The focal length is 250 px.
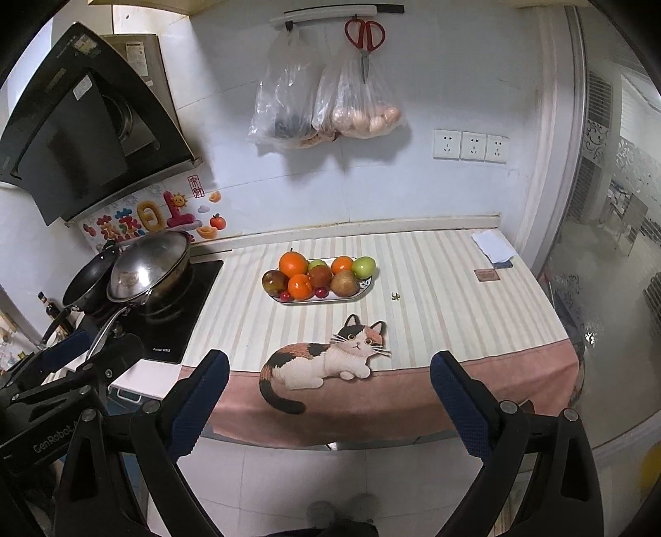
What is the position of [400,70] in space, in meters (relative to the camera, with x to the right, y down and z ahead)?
(0.184, -0.537, 0.472)

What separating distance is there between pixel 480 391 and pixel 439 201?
79.4 centimetres

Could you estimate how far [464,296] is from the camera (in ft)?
1.932

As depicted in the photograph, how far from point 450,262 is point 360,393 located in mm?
464

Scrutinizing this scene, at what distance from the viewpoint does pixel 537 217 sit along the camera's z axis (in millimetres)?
590

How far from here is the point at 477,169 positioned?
653mm

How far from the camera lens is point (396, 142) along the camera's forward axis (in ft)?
2.053

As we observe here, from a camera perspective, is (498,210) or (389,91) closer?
(389,91)

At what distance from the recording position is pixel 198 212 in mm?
787

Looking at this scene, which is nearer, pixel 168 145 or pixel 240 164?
pixel 168 145

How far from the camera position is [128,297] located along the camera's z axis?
52.5 centimetres

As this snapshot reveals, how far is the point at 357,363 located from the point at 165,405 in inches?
18.58

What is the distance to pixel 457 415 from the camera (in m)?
0.083

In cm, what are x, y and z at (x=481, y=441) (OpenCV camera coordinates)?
(5.3, 5.5, 6.3)

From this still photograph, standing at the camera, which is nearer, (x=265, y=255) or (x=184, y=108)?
(x=184, y=108)

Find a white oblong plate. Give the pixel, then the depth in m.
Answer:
(366,285), 0.634 m

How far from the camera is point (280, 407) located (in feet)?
1.492

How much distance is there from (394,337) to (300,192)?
50.1 centimetres
